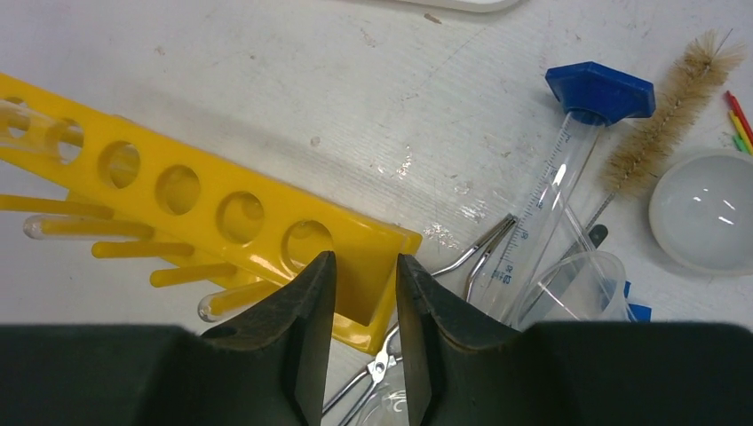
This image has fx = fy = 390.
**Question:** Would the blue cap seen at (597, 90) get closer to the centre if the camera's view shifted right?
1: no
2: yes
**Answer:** 2: yes

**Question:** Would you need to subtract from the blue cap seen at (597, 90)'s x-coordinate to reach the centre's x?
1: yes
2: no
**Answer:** 1: yes

